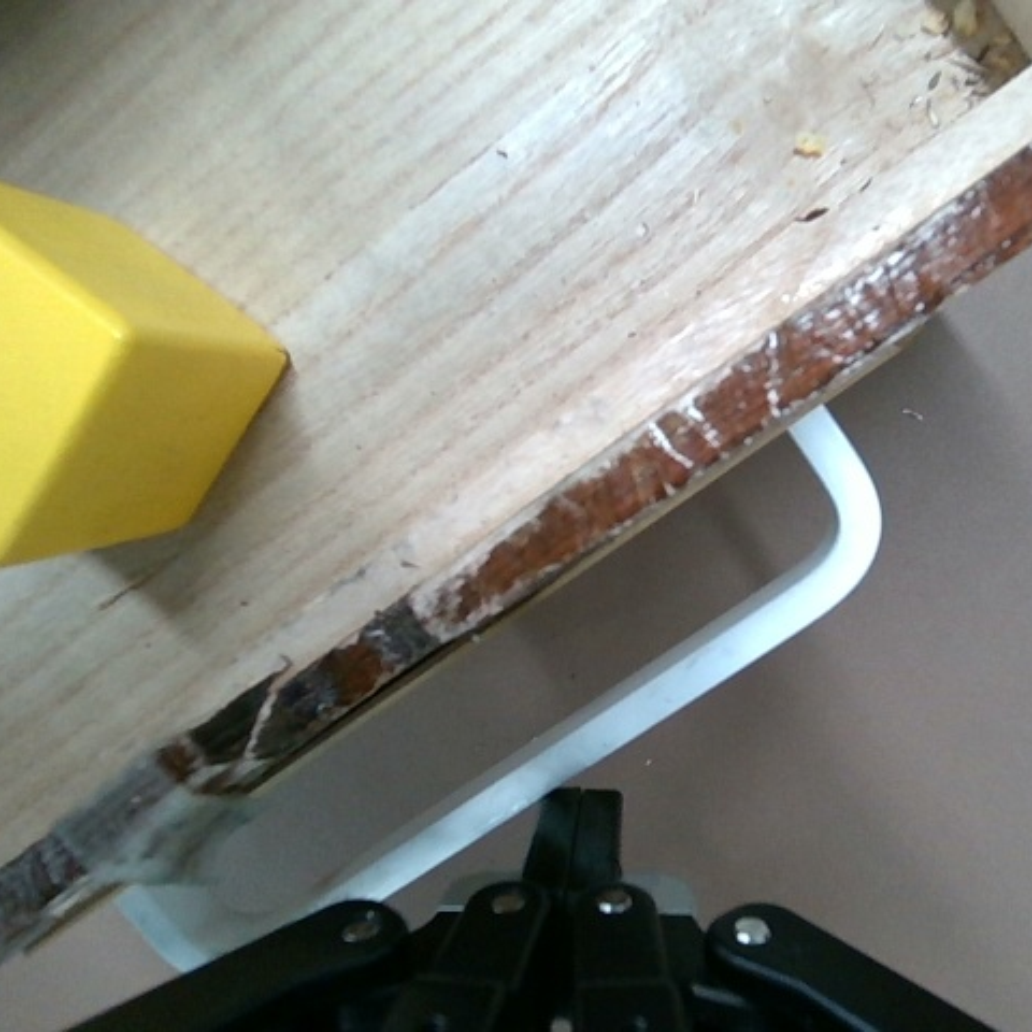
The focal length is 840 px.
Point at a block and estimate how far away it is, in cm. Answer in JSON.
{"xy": [99, 381], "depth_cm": 13.1}
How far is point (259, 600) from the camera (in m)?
0.186
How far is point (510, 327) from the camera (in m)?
0.170
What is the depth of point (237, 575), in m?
0.186
